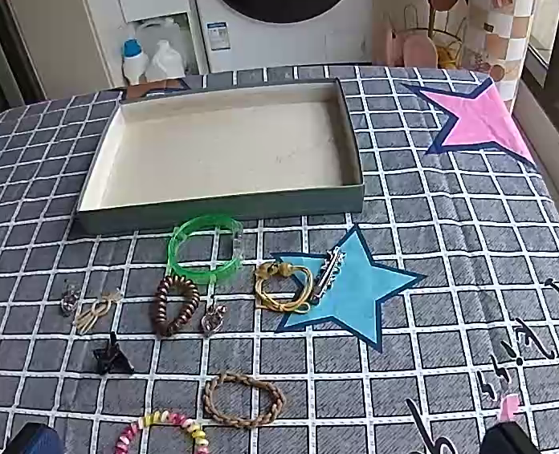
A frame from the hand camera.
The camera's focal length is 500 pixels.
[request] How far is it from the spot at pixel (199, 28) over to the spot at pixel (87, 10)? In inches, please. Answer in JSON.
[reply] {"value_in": 18.6}
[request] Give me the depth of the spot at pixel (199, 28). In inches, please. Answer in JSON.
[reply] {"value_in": 64.4}
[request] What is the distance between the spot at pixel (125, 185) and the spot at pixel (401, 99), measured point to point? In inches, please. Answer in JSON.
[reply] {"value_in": 14.5}
